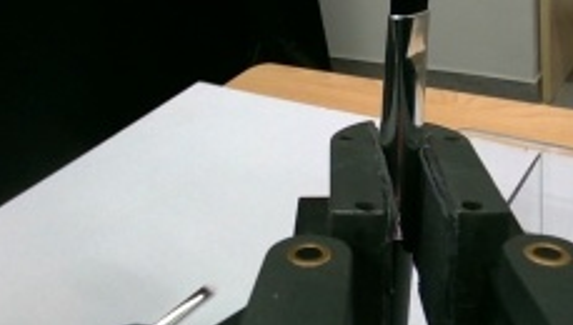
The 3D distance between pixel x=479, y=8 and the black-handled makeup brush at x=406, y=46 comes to 1.5 m.
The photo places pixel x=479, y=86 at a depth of 1.6 m.
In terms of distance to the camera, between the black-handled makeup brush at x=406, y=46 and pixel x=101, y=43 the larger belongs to pixel x=101, y=43.
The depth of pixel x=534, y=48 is 1.4 m.
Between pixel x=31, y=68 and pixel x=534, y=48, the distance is 1.3 m.
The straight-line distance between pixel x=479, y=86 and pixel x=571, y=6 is 0.3 m.
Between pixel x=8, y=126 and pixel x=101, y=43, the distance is 0.3 m.
